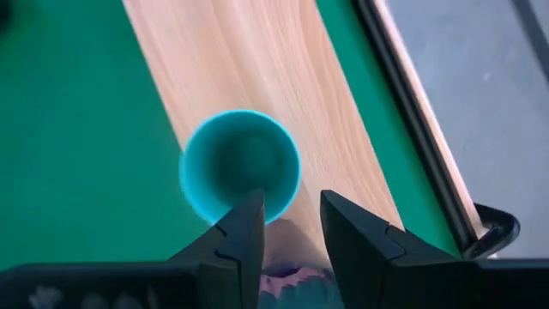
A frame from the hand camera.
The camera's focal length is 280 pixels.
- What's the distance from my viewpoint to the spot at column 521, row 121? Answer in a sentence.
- The estimated depth of the spot at column 521, row 121 from the camera is 1.22 m.
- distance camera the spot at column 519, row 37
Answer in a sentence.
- The depth at the spot at column 519, row 37 is 1.22 m.
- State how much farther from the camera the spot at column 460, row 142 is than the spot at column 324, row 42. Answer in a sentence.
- The range offset of the spot at column 460, row 142 beyond the spot at column 324, row 42 is 0.91 m.
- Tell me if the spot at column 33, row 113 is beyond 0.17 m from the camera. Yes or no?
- yes
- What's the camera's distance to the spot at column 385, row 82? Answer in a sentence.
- The photo places the spot at column 385, row 82 at a depth of 0.35 m.
